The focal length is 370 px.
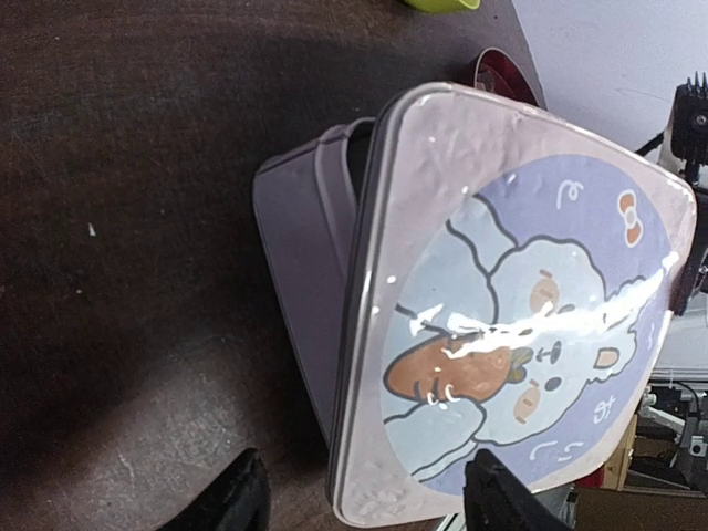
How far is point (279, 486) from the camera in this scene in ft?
0.514

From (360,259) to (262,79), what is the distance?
11.4 cm

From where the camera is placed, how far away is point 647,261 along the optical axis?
0.456ft

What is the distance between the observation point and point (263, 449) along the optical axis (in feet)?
0.501

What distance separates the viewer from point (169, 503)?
0.383ft

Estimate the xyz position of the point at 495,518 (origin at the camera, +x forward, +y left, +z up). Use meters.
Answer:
(0.069, -0.030, -0.055)

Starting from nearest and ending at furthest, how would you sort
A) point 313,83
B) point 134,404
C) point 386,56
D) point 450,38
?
point 134,404
point 313,83
point 386,56
point 450,38

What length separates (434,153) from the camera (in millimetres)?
106

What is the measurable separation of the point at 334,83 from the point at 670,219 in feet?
0.640

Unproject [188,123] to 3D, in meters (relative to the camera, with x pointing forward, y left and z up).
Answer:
(0.133, 0.072, 0.063)

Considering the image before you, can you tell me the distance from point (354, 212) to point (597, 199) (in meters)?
0.095

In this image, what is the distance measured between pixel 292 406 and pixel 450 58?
329 millimetres

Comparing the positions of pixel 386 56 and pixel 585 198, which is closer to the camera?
pixel 585 198

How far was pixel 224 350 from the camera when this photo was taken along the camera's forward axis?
143 mm

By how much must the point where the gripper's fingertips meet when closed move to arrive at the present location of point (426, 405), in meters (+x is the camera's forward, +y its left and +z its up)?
(0.033, -0.021, 0.007)

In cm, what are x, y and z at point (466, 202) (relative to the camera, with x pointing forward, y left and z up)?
(11.1, -3.2, 2.3)

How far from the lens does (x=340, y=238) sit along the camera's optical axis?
0.388ft

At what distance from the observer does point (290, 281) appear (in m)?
0.140

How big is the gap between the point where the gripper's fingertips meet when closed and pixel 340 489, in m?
0.049

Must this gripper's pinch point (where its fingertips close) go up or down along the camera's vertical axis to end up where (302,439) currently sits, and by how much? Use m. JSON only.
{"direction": "down", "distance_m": 0.027}

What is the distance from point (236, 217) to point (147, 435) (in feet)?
0.313

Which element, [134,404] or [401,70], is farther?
[401,70]

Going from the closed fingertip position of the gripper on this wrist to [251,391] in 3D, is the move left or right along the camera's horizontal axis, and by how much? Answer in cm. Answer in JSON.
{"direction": "left", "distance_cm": 4.9}

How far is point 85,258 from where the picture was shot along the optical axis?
10.4 centimetres

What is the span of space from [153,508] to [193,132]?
0.153m

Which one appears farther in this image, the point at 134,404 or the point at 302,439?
the point at 302,439

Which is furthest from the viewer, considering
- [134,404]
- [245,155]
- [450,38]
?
[450,38]
